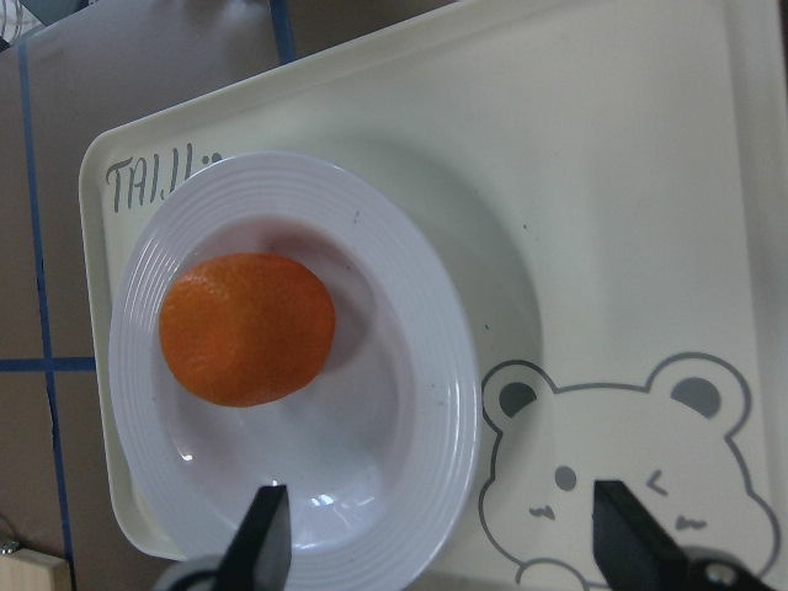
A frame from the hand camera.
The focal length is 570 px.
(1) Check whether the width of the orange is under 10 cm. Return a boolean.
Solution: true
